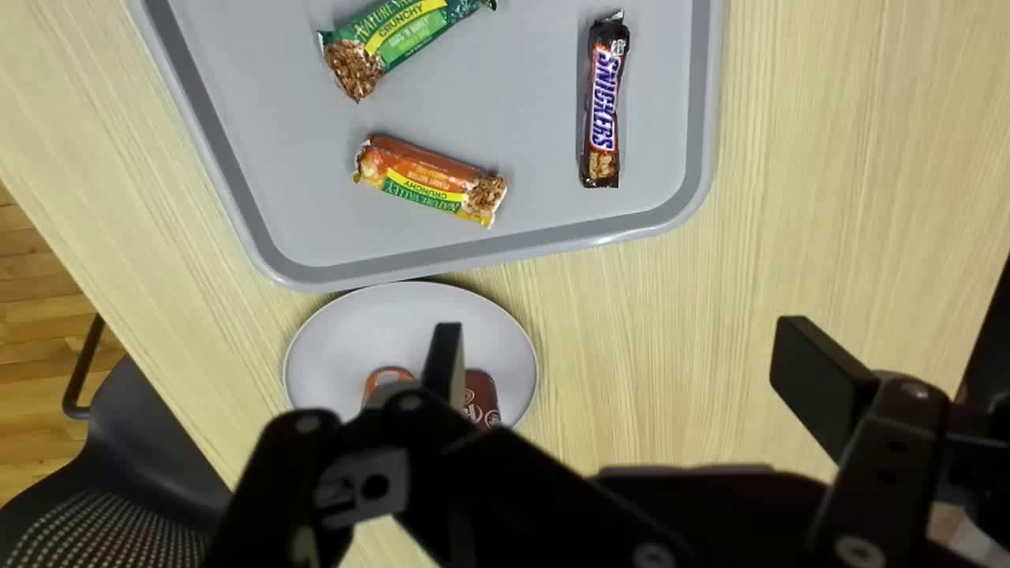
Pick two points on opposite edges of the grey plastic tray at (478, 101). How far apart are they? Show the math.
Actual size ≈ 41.9 cm
Edges: (196, 145), (714, 145)
Size in pixels = 714 - 196 = 518 px
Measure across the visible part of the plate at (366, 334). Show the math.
Actual size ≈ 24.8 cm
Edges: (288, 349), (535, 355)
Size in pixels = √((535 - 288)² + (355 - 349)²) = 247 px
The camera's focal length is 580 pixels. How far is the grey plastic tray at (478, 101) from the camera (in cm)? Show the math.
Distance = focal length × actual size / size in pixels = 580 × 41.9 / 518 = 46.9 cm
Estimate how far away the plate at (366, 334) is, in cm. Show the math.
Distance = focal length × actual size / size in pixels = 580 × 24.8 / 247 = 58.2 cm
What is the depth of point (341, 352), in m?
0.59
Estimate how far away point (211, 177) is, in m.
0.47
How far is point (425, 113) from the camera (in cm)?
46.5
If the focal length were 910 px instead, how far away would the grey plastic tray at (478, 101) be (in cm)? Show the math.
Distance = focal length × actual size / size in pixels = 910 × 41.9 / 518 = 73.6 cm
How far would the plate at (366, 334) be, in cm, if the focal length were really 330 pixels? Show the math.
Distance = focal length × actual size / size in pixels = 330 × 24.8 / 247 = 33.1 cm
